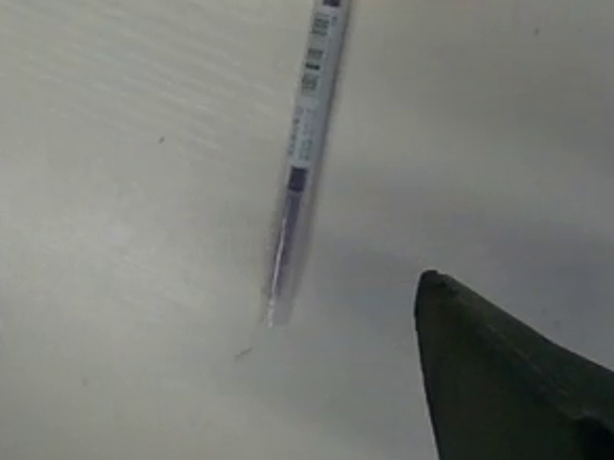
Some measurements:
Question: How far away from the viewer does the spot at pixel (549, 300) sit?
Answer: 262 millimetres

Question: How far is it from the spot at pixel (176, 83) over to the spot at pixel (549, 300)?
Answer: 133 millimetres

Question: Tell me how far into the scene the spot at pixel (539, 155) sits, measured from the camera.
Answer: 250 millimetres

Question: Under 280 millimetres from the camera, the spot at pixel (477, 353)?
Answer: yes

